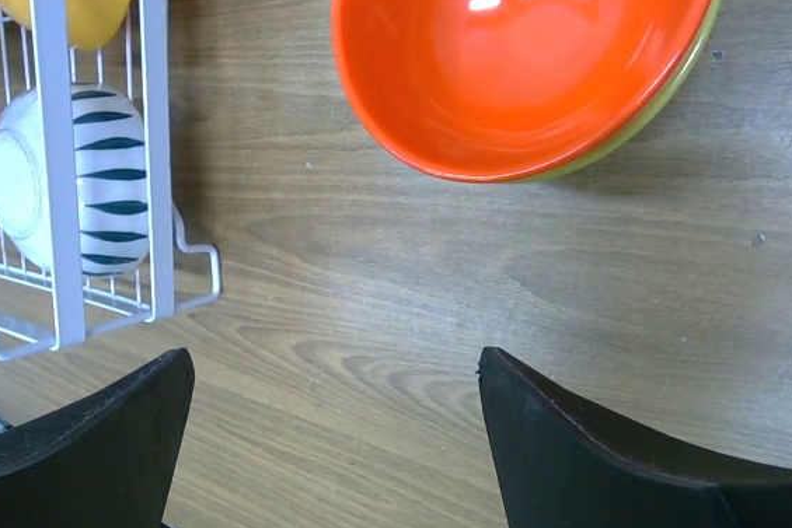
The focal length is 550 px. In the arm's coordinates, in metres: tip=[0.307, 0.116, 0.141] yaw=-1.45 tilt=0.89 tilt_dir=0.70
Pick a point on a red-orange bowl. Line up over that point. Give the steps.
Red-orange bowl: pixel (489, 65)
Going straight down, the gripper lands at: (495, 292)
Gap right in the image ≈ 0.016 m
Gap up in the image ≈ 0.087 m
Image right, in the arm's axes = (cos(yaw), sin(yaw)) = (cos(-1.45), sin(-1.45)) = (0.121, -0.993)
Image up, in the arm's axes = (-sin(yaw), cos(yaw)) = (0.993, 0.121)
Move = gap right × image right + gap up × image up = 0.016 × (0.121, -0.993) + 0.087 × (0.993, 0.121) = (0.088, -0.005) m
Goal = tip + move = (0.307, 0.116) + (0.088, -0.005) = (0.395, 0.111) m
Distance to move = √(0.088² + (-0.005)²) = 0.088 m
Lined up before the move (within 0.02 m)? 0.088 ≥ 0.02, so no
